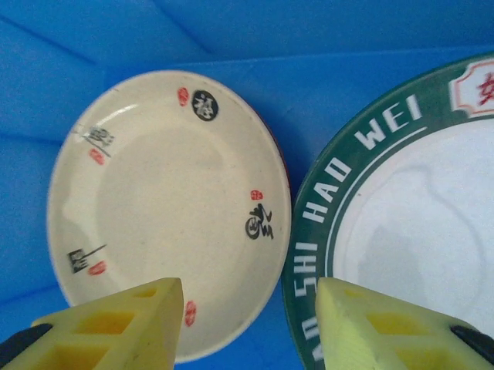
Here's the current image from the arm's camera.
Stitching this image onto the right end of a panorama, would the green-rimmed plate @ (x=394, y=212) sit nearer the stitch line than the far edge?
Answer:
no
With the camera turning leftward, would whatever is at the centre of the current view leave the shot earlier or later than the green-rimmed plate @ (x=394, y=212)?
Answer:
later
